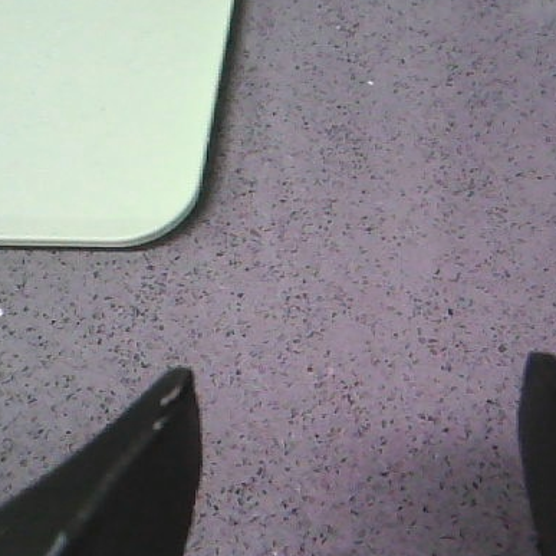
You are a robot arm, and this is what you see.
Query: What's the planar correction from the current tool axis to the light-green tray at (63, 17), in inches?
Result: left 6.9 inches, up 1.4 inches
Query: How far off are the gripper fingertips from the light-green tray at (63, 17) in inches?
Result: 14.9 inches
